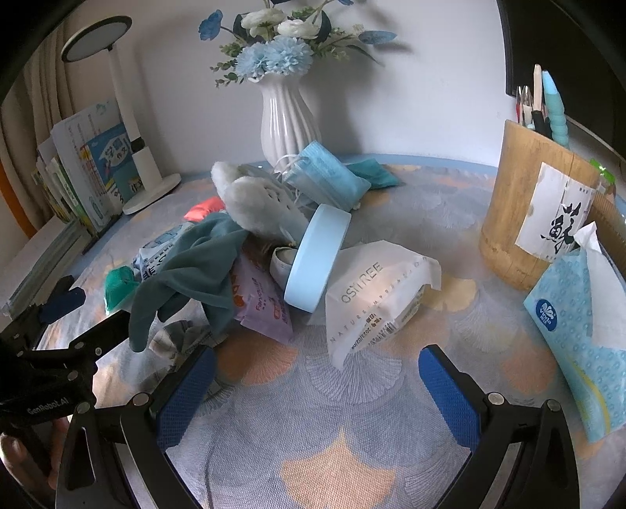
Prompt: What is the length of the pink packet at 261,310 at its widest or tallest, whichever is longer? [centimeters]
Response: 5.4cm.

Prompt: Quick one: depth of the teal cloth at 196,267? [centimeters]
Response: 12.9cm.

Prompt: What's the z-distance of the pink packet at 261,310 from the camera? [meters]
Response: 0.136m.

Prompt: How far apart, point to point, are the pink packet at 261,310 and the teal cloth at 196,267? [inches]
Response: 1.8in.

